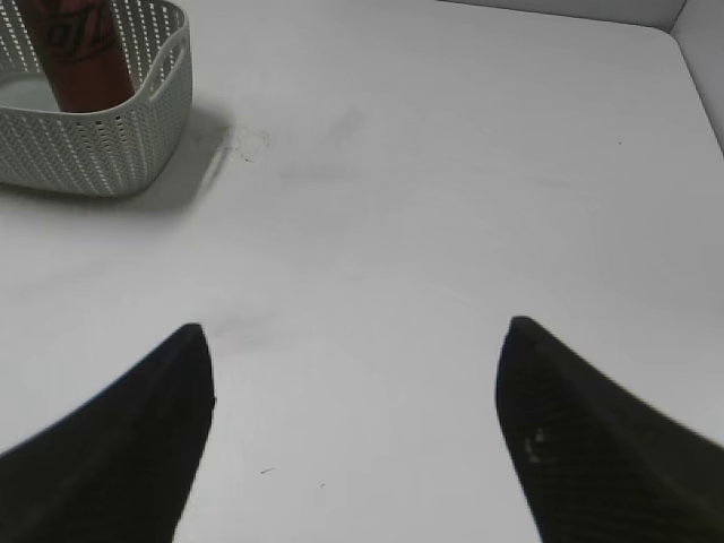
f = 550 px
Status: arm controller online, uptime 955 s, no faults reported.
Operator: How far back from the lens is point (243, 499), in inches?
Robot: About 11.6 inches.
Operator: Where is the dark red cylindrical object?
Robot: It is in the light-coloured perforated basket.
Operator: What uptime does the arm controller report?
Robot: The arm controller reports an uptime of 955 s.
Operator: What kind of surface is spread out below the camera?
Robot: A plain white tabletop
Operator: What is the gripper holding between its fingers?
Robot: Nothing
